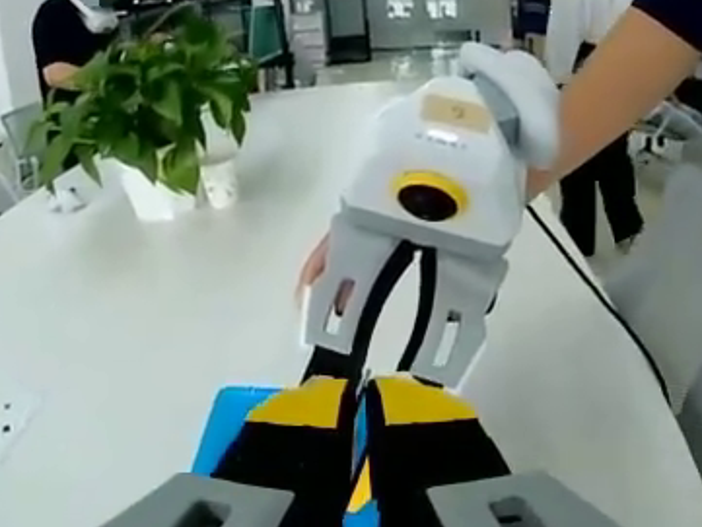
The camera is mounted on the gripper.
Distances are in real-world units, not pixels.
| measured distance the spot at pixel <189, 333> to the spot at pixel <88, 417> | 5.8 in. |
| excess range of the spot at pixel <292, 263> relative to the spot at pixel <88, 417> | 8.0 in. |
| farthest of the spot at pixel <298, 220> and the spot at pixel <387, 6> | The spot at pixel <387, 6>. |
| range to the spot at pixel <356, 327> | 7.3 in. |
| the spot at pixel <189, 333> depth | 16.3 in. |
